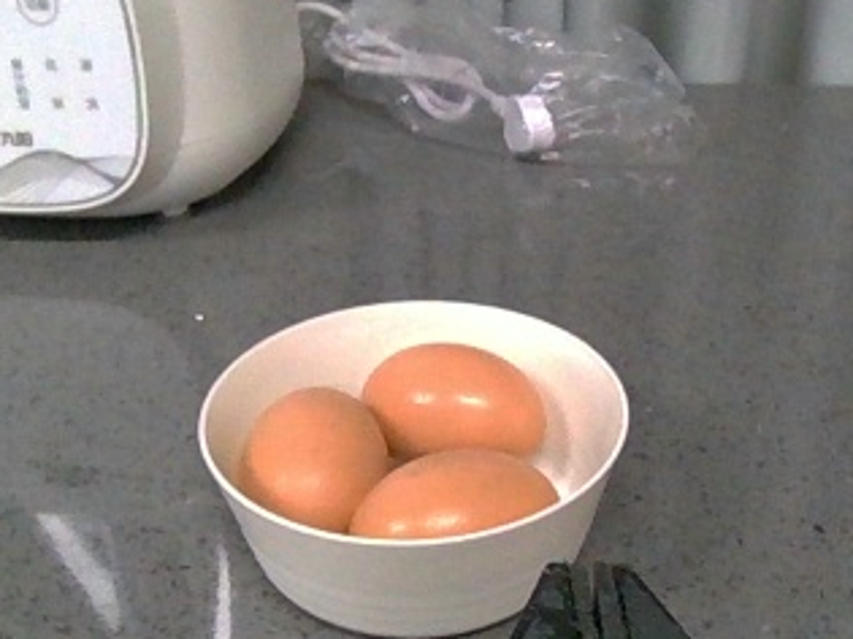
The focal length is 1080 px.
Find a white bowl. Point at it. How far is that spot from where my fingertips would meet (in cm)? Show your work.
Where the fingertips would meet: pixel (558, 594), depth ~ 10.0 cm
White bowl: pixel (450, 583), depth ~ 26.9 cm
Forward = object depth - fingertip depth = 26.9 - 10.0 = 16.9 cm
Right of the fingertips ~ -1.4 cm
Down from the fingertips ~ 3.5 cm
Total distance = sqrt(forward**2 + right**2 + down**2) = sqrt(16.9**2 + (-1.4)**2 + 3.5**2) = 17.3 cm
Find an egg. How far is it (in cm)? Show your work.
Pixel: (445, 494)
Edges: (357, 506), (547, 479)
Size in the image = sqrt((547 - 357)**2 + (506 - 479)**2) = 192 px
Real size ~ 5.1 cm
Distance from the camera = focal length * real size / size in the image = 1080 * 5.1 / 192 = 28.7 cm
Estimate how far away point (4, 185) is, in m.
0.486
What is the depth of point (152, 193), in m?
0.503
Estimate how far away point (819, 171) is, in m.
0.589
